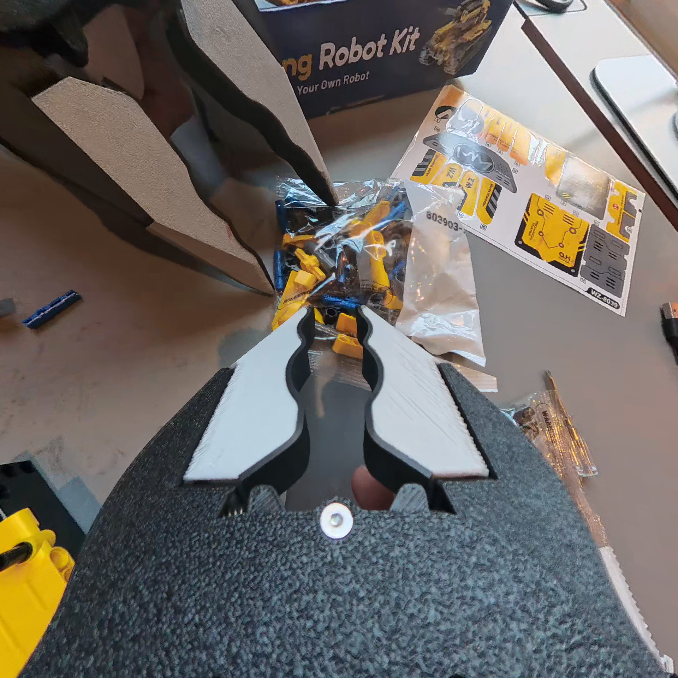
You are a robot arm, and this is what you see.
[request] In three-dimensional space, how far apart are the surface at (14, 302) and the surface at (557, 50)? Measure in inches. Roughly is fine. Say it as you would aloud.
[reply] Nineteen inches
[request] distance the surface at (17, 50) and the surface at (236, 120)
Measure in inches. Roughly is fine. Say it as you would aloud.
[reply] Three inches
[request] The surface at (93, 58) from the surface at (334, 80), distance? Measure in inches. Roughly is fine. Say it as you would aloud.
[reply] Five inches
